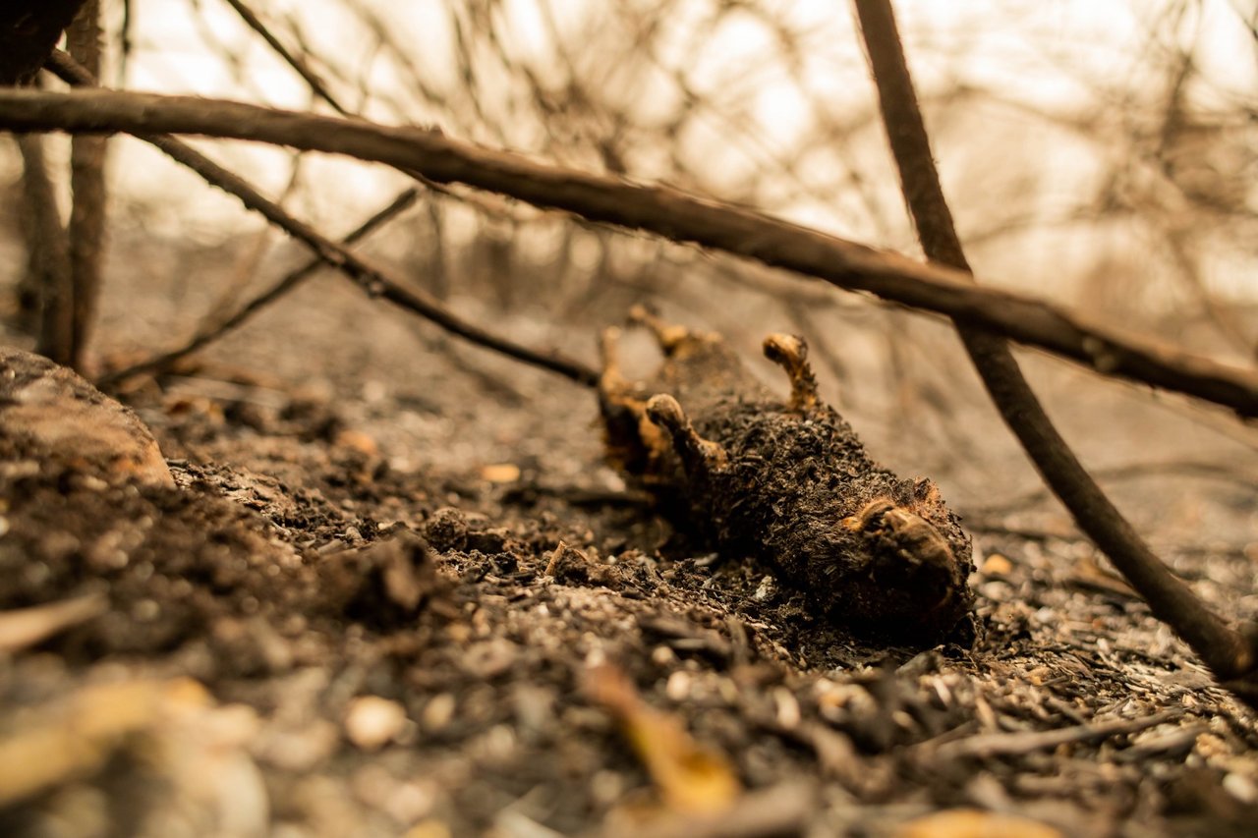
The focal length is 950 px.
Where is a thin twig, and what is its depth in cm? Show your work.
Position in the image: (340, 254)
Edges: (49, 66), (593, 382)
Apparent size = sqrt((593 - 49)^2 + (382 - 66)^2) = 629 px
Physical size: about 19.3 cm
Distance from the camera = focal length * physical size / apparent size = 950 * 19.3 / 629 = 29.1 cm
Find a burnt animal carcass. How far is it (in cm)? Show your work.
Position in the image: (787, 486)
Edges: (604, 348), (966, 619)
Apparent size = sqrt((966 - 604)^2 + (619 - 348)^2) = 452 px
Physical size: about 11.9 cm
Distance from the camera = focal length * physical size / apparent size = 950 * 11.9 / 452 = 25.0 cm
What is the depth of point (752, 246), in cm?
17.6
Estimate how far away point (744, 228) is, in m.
0.18
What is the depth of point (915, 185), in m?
0.22
